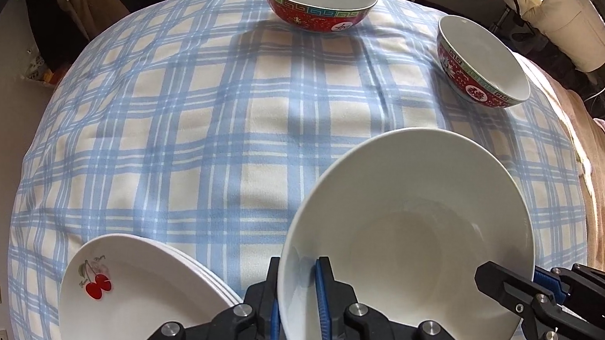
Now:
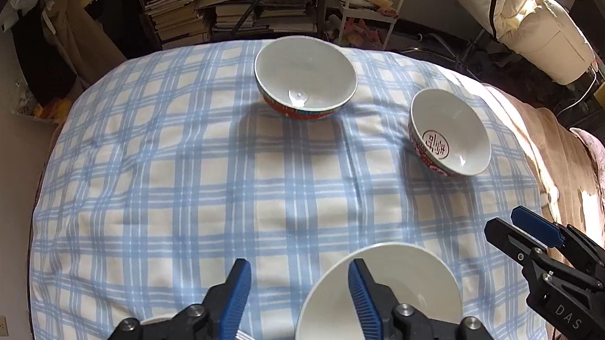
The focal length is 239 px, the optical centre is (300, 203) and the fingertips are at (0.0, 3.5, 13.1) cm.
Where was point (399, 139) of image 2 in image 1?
[428, 61]
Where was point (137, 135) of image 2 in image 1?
[133, 59]
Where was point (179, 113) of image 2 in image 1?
[180, 33]
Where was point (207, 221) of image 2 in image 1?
[189, 126]
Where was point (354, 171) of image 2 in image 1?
[377, 80]
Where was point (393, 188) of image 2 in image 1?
[425, 102]
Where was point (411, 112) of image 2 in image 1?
[439, 26]
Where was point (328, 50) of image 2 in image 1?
out of view
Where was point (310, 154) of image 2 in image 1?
[324, 62]
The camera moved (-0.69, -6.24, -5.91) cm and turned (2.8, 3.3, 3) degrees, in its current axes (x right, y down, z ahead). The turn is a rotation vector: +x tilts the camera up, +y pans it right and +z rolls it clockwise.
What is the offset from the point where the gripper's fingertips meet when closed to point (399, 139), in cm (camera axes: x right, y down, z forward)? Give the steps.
Same point in image 1: (428, 61)
Lens distortion: too large to triangulate
Depth by eye: about 25.0 cm
Right of the camera: about 11.4 cm
Down from the camera: about -7.4 cm
From the fingertips = (right, down, depth) - fingertips = (11.4, -7.4, 25.0) - (0.0, 3.5, 13.1) = (11.4, -10.9, 11.9) cm
Would closing now pinch that exact spot? no
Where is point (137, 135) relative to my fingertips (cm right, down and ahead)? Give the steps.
Same point in image 1: (133, 59)
Lens distortion: too large to triangulate
Depth by eye: about 24.0 cm
Right of the camera: about -20.4 cm
Down from the camera: about -8.5 cm
From the fingertips = (right, down, depth) - fingertips = (-20.4, -8.5, 24.0) - (0.0, 3.5, 13.1) = (-20.4, -12.0, 10.9) cm
Would closing now pinch that exact spot? no
